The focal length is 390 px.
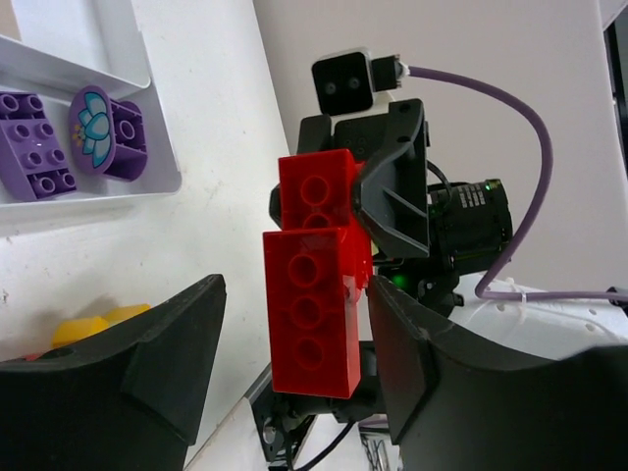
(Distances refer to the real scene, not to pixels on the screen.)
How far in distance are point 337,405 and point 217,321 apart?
0.37 m

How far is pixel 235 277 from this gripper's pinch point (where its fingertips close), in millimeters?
320

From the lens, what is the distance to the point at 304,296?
0.14 meters

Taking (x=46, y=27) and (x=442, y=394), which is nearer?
(x=442, y=394)

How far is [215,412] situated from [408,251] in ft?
0.90

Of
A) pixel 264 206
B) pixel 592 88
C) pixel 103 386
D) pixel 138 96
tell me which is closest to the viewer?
pixel 103 386

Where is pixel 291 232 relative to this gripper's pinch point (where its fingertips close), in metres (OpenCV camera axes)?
(-0.003, -0.020, -0.001)

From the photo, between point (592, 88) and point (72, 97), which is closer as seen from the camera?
point (72, 97)

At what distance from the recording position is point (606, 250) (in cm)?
66.0

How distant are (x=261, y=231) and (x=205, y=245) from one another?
14.3 centimetres

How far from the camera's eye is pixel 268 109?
66.2cm

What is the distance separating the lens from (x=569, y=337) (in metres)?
0.34

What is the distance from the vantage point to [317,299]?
0.474 ft

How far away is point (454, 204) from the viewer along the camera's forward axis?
0.29 meters

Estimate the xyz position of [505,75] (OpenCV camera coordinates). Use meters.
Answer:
(0.323, -0.282, 0.647)

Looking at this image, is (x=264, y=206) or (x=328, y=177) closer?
(x=328, y=177)

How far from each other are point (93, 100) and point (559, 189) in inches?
27.58

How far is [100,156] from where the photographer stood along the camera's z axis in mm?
257

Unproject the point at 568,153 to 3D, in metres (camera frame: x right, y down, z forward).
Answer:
(0.430, -0.149, 0.646)

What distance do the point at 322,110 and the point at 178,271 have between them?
0.645 feet

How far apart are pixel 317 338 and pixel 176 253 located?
255 mm

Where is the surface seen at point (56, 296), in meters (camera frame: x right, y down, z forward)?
(-0.167, 0.036, 0.244)

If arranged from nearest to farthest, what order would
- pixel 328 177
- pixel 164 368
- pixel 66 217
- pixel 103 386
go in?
1. pixel 103 386
2. pixel 164 368
3. pixel 328 177
4. pixel 66 217

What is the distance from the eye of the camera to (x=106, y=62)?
1.032ft

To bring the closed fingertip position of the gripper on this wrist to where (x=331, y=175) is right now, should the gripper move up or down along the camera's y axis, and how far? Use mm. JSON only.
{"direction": "up", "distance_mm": 44}

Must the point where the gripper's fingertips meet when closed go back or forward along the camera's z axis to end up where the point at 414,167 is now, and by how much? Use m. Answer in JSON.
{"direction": "forward", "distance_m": 0.082}

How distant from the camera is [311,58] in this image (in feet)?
2.38
